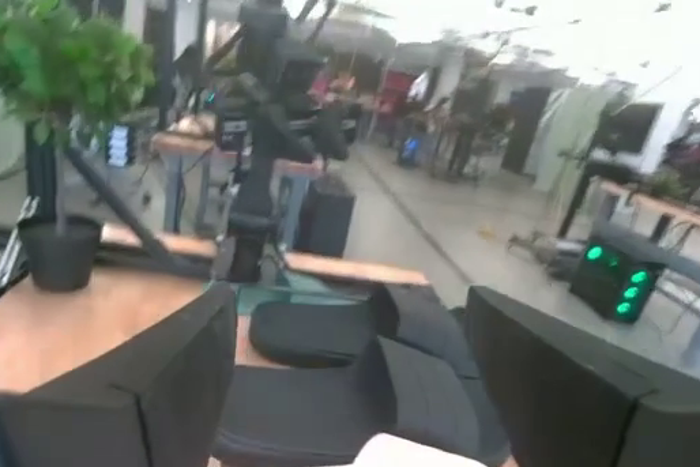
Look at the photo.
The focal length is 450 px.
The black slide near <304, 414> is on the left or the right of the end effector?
Left, I think.
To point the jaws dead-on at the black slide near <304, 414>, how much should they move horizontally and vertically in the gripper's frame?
It's 14 millimeters left and 171 millimeters down in the gripper's frame.
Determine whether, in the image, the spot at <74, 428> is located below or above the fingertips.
In the image, the spot at <74, 428> is below the fingertips.
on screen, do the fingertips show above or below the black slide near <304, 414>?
In the camera image, the fingertips are above the black slide near <304, 414>.
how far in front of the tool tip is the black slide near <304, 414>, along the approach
Roughly 158 millimeters.
